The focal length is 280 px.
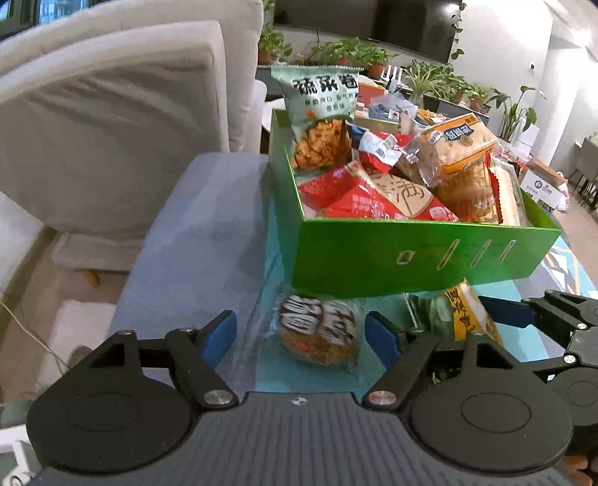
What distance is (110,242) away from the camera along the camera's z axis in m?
0.554

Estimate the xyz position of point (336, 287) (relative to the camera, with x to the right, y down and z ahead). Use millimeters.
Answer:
(24, 23, 173)

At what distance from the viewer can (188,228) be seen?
0.199 meters

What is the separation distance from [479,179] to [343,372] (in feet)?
0.530

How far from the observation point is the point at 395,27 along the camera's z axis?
153.3 cm

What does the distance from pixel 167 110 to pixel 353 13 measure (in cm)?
206.7

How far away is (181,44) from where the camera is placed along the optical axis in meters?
0.186

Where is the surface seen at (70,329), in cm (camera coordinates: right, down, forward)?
(-61.7, 21.5, 54.1)

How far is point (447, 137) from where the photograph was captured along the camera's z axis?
18.0 cm

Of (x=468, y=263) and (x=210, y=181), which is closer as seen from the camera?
(x=468, y=263)

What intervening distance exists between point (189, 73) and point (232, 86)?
0.428 ft

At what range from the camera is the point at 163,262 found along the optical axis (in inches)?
6.76

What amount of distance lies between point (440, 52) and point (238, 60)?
7.510 ft

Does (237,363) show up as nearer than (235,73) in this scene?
Yes

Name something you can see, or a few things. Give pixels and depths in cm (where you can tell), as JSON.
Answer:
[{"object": "tall green chip bag", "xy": [321, 112], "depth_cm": 21.7}, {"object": "green box", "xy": [411, 254], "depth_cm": 15.8}, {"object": "cardboard box", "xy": [542, 182]}, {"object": "round clear-wrapped snack", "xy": [317, 332]}, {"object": "teal tabletop", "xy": [268, 261], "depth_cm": 18.9}]

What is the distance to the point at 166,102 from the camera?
0.801ft

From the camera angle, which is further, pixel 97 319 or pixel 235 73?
pixel 97 319

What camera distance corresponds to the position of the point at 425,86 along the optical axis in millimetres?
840
